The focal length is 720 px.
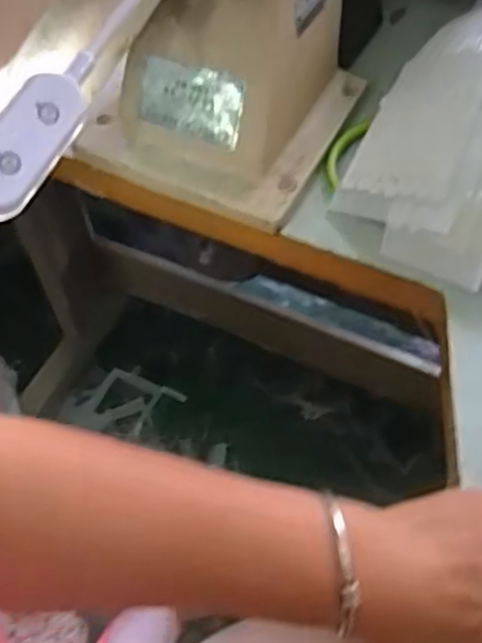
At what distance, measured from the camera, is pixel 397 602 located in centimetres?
35.7

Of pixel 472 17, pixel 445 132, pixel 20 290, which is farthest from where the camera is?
pixel 20 290

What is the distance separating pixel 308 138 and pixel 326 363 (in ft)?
1.999

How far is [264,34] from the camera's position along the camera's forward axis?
0.490 m

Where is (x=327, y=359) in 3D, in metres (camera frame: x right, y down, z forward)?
(0.134, 0.057, 1.128)

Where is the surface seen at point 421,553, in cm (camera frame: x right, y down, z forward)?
(8.9, 11.4, 36.9)

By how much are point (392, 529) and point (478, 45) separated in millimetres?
368

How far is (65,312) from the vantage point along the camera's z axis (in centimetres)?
116.7

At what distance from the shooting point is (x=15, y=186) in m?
0.309

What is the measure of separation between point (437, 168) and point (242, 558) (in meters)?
0.304

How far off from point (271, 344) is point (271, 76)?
2.265 ft

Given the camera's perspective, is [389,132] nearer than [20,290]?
Yes

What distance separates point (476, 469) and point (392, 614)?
118 millimetres

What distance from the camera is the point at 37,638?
55.5 centimetres

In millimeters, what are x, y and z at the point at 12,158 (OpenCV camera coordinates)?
(-100, -72, 307)

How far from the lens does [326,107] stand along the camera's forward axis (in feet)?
1.916

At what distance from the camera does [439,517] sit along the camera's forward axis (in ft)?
1.262

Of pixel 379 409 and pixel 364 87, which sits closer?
pixel 364 87

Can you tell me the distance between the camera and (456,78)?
1.734 ft

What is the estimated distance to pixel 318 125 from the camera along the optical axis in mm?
576

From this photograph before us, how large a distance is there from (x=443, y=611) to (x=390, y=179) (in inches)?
11.53

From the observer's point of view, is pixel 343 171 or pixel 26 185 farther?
pixel 343 171

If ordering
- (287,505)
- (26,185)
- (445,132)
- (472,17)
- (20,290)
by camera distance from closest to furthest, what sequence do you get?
(26,185) < (287,505) < (445,132) < (472,17) < (20,290)
